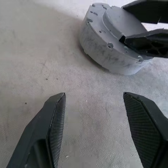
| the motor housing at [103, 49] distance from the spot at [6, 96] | 3.6 inches |
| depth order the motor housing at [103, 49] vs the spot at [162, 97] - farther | the spot at [162, 97] |
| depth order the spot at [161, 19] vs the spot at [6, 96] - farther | the spot at [161, 19] |
